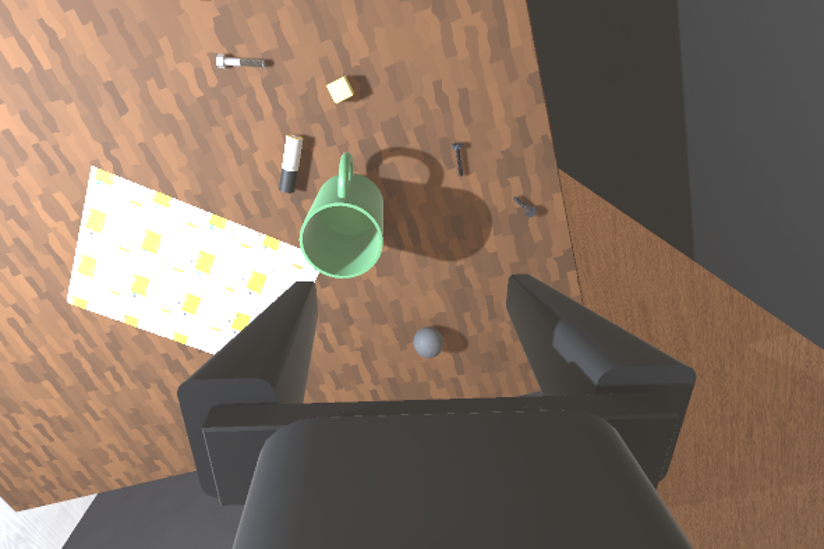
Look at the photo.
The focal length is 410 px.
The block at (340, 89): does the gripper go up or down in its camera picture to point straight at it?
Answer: Direction: up.
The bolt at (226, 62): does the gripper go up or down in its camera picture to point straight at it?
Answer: Direction: up.
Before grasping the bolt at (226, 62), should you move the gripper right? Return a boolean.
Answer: False
